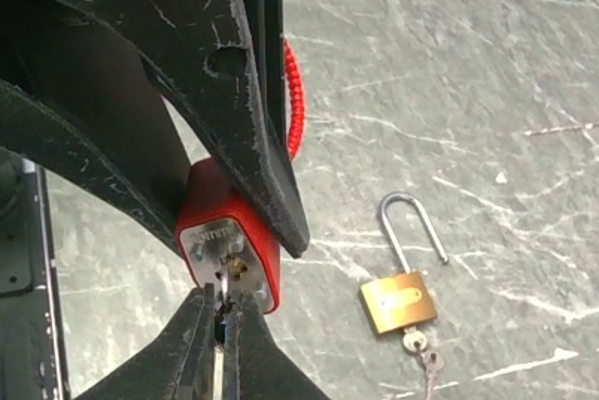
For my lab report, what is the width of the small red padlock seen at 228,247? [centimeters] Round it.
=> I'd say 2 centimeters.
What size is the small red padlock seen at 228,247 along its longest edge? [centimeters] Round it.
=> 3 centimeters, roughly.
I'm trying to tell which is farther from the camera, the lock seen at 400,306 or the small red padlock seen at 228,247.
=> Probably the lock.
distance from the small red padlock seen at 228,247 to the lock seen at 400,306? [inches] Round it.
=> Somewhere around 17 inches.
